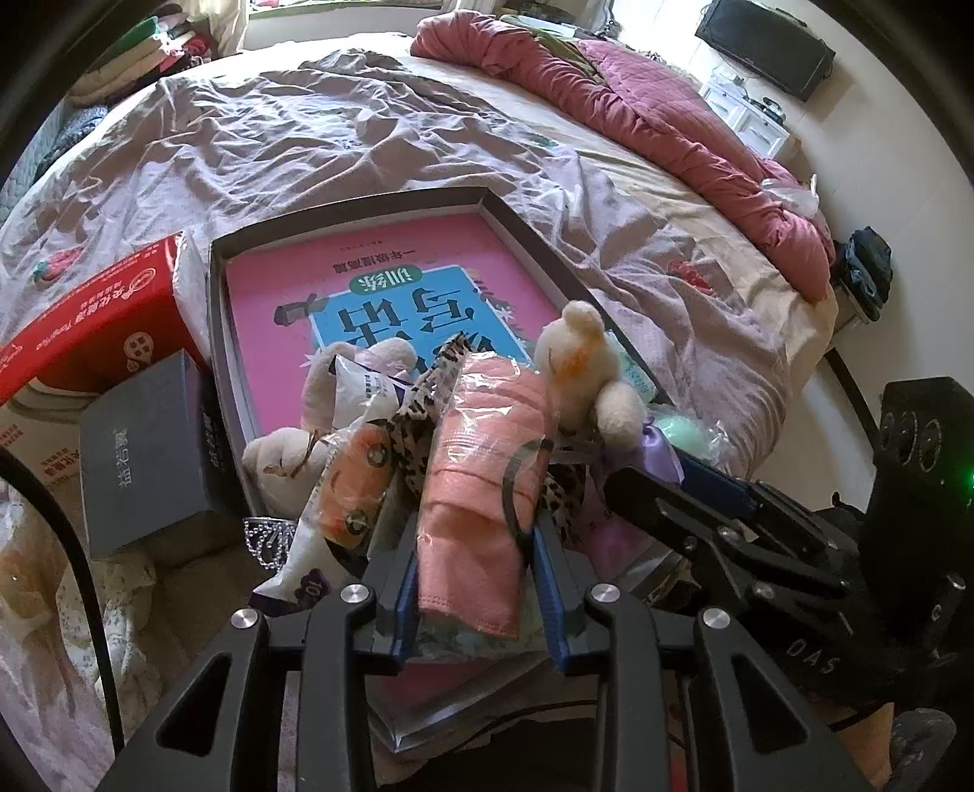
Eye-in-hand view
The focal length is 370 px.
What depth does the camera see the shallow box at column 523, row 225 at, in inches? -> The z-distance from the camera to the shallow box at column 523, row 225 is 10.0 in.
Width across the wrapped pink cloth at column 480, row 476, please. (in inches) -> A grasp on the wrapped pink cloth at column 480, row 476 requires a jaw opening of about 1.3 in.
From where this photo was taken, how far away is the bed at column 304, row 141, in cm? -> From where the picture was taken, the bed at column 304, row 141 is about 30.5 cm away.
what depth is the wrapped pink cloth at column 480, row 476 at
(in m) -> The camera sees the wrapped pink cloth at column 480, row 476 at a depth of 0.106 m.
